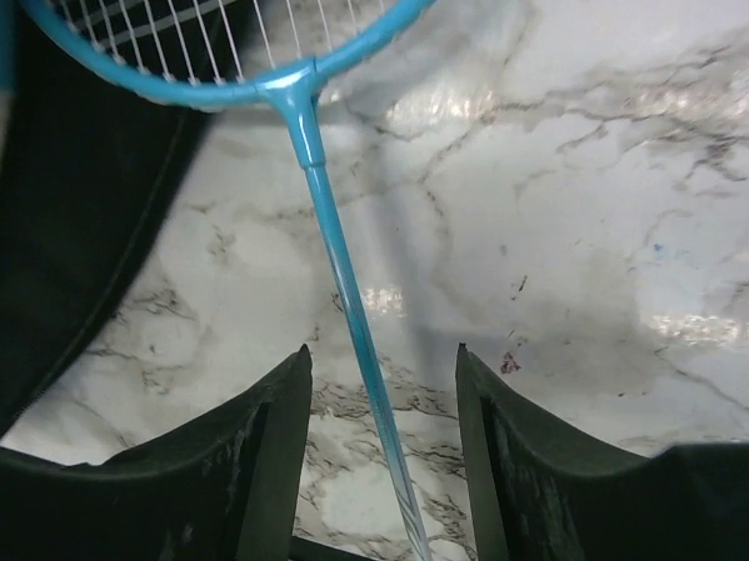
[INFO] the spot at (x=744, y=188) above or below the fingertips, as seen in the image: Above
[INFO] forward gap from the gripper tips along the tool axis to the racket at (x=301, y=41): 106 mm
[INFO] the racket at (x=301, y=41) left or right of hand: Left
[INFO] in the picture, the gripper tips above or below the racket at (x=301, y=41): Below
